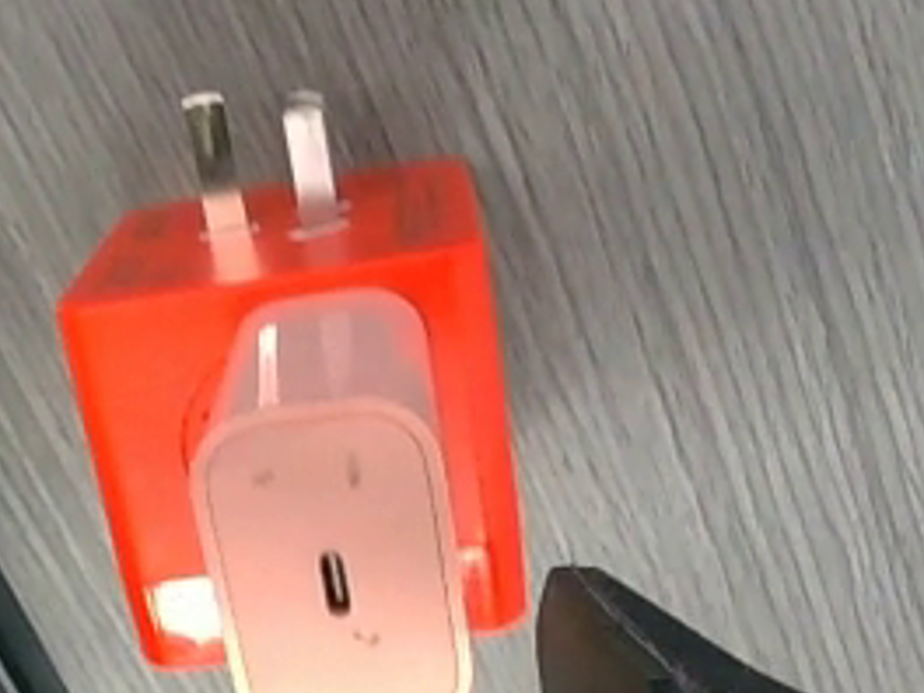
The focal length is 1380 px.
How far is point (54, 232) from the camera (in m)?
0.243
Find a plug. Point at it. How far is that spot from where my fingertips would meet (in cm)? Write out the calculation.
Where the fingertips would meet: at (252, 610), depth ≈ 14.9 cm
Plug: at (285, 344), depth ≈ 16.2 cm
Ahead = object depth - fingertip depth = 16.2 - 14.9 = 1.3 cm
Right of the fingertips ≈ 0.4 cm
Down from the fingertips ≈ -3.0 cm
Straight-line distance = sqrt(ahead^2 + right^2 + down^2) = sqrt(1.3^2 + 0.4^2 + (-3.0)^2) = 3.3 cm
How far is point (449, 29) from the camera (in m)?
0.225
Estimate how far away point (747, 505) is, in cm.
25.3
